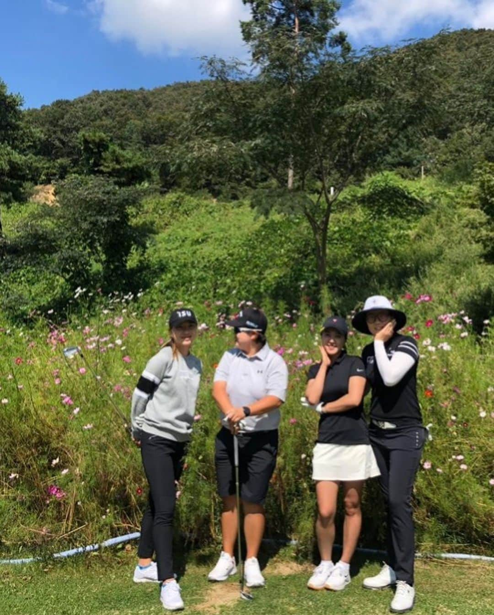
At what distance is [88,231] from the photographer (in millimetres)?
10641

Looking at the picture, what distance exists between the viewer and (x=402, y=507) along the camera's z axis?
114 inches

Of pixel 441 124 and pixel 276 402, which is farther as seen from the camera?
pixel 441 124

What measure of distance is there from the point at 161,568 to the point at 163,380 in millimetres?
1043

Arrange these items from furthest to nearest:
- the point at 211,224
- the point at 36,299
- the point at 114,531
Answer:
the point at 211,224 → the point at 36,299 → the point at 114,531

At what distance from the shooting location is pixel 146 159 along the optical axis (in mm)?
22312

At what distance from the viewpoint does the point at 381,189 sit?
27.7ft

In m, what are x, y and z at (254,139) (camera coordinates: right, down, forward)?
(0.10, -2.41, 7.67)

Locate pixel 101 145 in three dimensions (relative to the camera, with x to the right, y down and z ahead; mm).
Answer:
(-7023, -7827, 25781)

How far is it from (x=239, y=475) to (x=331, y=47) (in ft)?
20.9

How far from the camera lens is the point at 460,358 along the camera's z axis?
442cm

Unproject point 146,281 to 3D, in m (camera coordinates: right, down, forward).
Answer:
(-2.08, -0.53, 11.04)

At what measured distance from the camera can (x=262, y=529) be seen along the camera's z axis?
3164 millimetres

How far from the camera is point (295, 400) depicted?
413cm

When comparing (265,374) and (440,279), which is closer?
(265,374)

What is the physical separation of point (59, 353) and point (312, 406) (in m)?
3.71

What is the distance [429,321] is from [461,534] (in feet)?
8.90

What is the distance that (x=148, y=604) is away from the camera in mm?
2961

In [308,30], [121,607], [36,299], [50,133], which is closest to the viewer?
[121,607]

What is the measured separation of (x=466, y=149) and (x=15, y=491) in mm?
22786

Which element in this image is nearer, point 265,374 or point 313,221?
point 265,374

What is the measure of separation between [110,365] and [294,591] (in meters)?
3.06

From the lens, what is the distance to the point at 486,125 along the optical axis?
24641 millimetres
